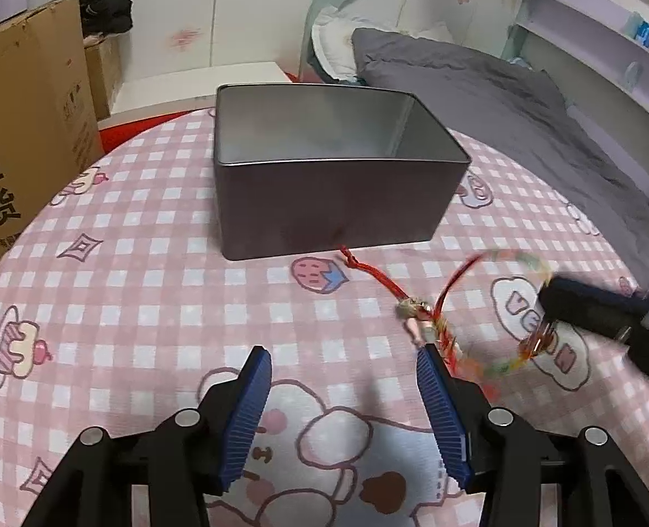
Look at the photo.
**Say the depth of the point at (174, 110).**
0.952m

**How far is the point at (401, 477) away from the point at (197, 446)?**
0.104m

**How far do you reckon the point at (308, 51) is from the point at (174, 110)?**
0.587m

